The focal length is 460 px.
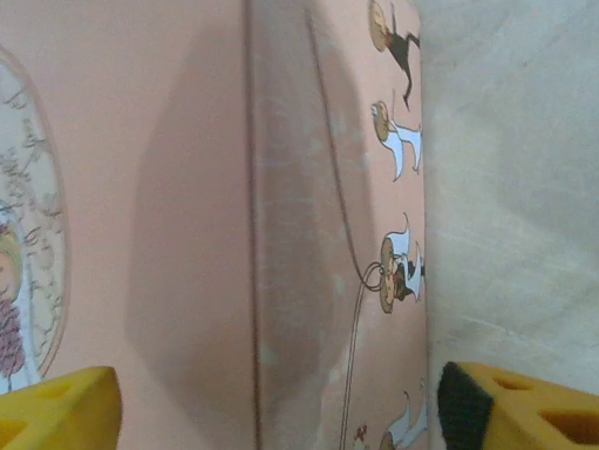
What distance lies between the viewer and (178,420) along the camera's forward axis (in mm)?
98

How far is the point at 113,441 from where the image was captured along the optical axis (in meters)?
0.090

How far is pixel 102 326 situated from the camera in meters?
0.112

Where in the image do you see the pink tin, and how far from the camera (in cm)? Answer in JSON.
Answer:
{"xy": [137, 168], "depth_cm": 10.0}

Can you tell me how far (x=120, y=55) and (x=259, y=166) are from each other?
4.8cm

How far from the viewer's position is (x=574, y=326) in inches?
5.16

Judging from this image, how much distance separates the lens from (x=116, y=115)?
10.3cm

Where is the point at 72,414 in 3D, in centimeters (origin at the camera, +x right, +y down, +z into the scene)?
(-3.7, 3.0, 7.2)

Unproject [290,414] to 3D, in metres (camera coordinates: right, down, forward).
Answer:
(-0.002, 0.036, 0.089)

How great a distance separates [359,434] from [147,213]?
0.236ft

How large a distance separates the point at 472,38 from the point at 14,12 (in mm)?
136

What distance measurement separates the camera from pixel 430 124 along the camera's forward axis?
149 millimetres

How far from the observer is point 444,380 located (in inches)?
3.69

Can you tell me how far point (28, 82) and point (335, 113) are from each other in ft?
0.293

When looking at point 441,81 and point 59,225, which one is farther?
point 441,81

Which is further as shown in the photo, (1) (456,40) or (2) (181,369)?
(1) (456,40)

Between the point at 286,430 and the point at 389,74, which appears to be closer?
the point at 286,430

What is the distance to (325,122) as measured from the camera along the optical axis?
9.8 centimetres
